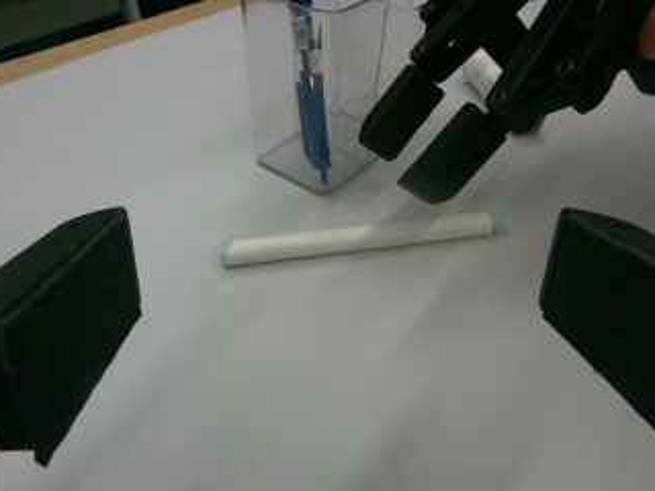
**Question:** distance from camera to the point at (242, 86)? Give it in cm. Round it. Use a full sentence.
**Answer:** From where the picture was taken, the point at (242, 86) is about 36 cm away.

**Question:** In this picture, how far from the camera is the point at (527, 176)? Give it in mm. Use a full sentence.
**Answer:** Seen from the camera, the point at (527, 176) lies at a depth of 283 mm.

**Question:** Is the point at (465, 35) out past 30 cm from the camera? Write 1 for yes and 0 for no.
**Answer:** 0

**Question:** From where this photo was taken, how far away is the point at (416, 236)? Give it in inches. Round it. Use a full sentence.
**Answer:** The distance between the lens and the point at (416, 236) is 9 in.

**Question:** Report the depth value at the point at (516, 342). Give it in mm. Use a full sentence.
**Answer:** Seen from the camera, the point at (516, 342) lies at a depth of 198 mm.

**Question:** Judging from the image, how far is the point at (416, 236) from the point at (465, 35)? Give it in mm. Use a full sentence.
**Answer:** Going straight from the point at (416, 236) to the point at (465, 35) covers 95 mm.

